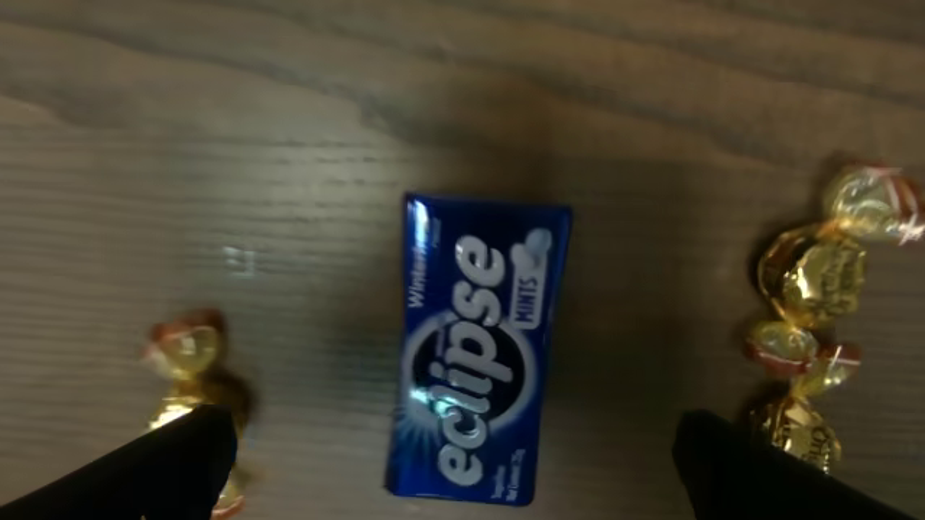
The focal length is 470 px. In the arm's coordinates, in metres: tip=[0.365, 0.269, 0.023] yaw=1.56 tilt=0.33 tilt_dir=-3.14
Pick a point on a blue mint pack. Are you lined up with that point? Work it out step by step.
Blue mint pack: pixel (477, 367)
Spot straight below the gripper: (461, 392)
Gap right in the image ≈ 0.004 m
Gap up in the image ≈ 0.006 m
Image right, in the arm's axes = (cos(yaw), sin(yaw)) = (cos(1.56), sin(1.56)) = (0.011, 1.000)
Image up, in the arm's axes = (-sin(yaw), cos(yaw)) = (-1.000, 0.011)
Move = gap right × image right + gap up × image up = 0.004 × (0.011, 1.000) + 0.006 × (-1.000, 0.011) = (-0.006, 0.004) m
New position = tip + move = (0.365, 0.269) + (-0.006, 0.004) = (0.359, 0.273) m
Length of the move = √((-0.006)² + 0.004²) = 0.007 m
Lined up (within 0.02 m)? 0.007 < 0.02, so yes
